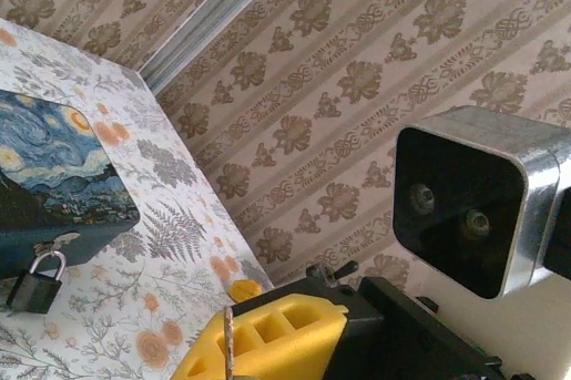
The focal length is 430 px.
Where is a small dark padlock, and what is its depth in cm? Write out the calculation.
Pixel: (34, 291)
Endpoints: (24, 310), (56, 250)
Size in the image = sqrt((56 - 24)^2 + (310 - 250)^2) = 68 px
Actual size: about 5.0 cm
Distance from the camera = focal length * actual size / size in the image = 430 * 5.0 / 68 = 31.6 cm
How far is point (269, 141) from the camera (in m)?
0.760
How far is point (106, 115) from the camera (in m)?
0.603
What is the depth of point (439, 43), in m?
0.634
